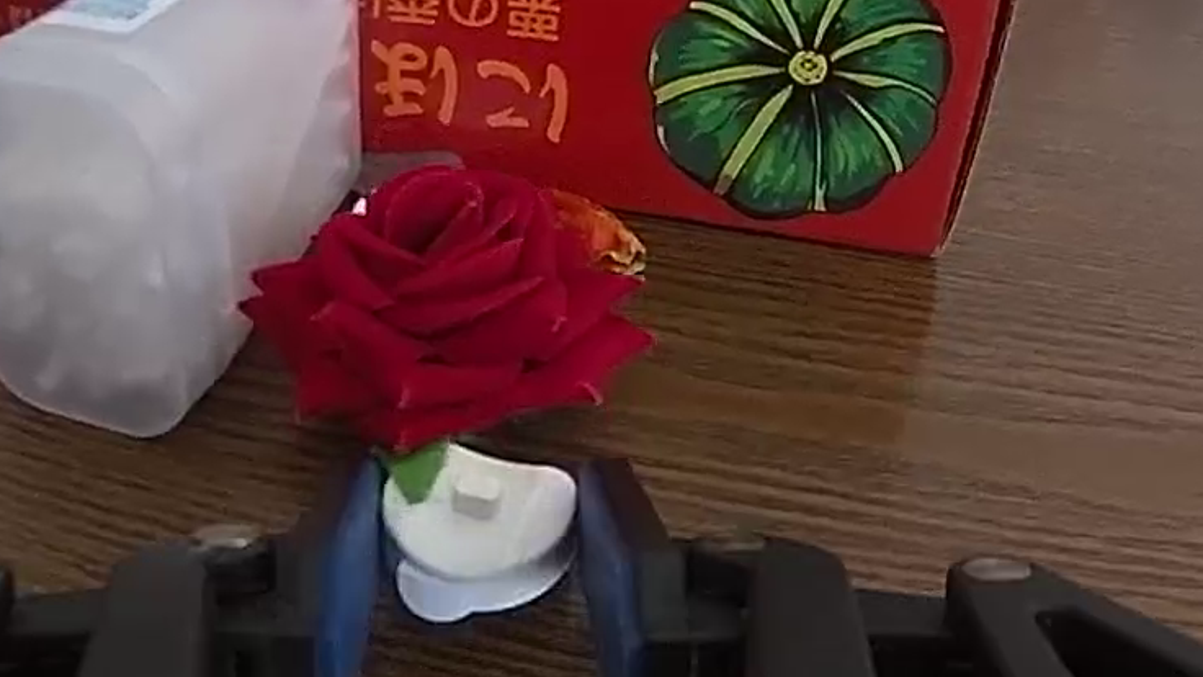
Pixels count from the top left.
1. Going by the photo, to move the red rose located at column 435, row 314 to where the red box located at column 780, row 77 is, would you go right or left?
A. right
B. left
A.
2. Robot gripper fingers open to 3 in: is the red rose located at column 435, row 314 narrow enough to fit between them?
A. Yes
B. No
A.
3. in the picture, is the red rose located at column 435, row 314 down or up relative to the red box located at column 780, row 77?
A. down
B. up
A.
